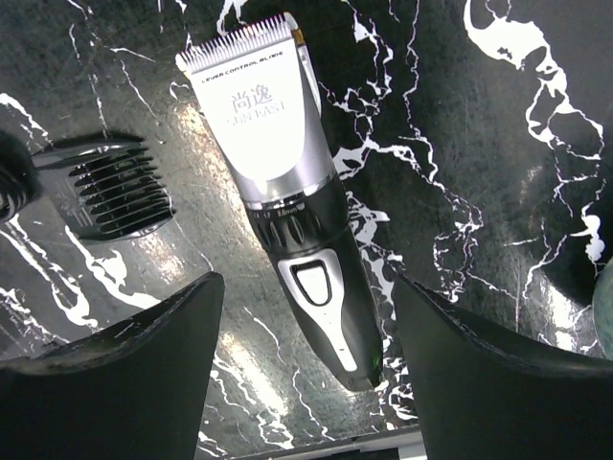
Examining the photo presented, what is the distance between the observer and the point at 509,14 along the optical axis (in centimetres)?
13.6

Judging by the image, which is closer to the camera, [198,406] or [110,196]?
[198,406]

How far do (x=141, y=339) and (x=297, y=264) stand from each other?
72 mm

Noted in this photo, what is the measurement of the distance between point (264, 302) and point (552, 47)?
0.178 metres

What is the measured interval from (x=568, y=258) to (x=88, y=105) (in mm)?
240

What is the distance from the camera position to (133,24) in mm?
143

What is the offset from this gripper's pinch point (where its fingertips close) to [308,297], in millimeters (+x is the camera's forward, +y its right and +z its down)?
(7, 1, 7)

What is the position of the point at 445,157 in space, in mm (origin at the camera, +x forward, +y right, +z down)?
(166, 60, -34)

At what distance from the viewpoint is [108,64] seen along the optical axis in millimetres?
152

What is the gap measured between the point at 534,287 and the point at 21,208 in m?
0.269

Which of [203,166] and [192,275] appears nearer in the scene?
[203,166]

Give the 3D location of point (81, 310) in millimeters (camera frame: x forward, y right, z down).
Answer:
(227, -139, 46)

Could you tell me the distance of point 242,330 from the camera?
0.229m

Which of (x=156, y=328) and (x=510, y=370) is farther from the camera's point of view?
(x=156, y=328)

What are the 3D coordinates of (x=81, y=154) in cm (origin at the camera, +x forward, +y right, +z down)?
(16.4, -10.1, -3.5)

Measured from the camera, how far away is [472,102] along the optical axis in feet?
0.501

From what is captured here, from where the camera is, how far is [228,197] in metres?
0.181

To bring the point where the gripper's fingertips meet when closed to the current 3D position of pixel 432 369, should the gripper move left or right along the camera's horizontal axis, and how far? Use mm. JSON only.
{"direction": "right", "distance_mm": 35}

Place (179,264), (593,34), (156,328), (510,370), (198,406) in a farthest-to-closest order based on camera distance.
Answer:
(179,264) → (593,34) → (198,406) → (156,328) → (510,370)

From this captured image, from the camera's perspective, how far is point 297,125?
0.128 meters

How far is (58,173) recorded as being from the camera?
6.55 inches

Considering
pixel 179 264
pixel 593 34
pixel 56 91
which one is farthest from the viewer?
pixel 179 264

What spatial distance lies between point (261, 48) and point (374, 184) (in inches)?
3.09

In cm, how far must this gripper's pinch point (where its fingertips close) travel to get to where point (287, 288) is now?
1.3

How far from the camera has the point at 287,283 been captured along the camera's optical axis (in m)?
0.156

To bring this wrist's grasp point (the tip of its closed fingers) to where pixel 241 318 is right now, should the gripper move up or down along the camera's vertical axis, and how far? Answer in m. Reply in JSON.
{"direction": "down", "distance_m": 0.031}

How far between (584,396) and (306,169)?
4.05 inches
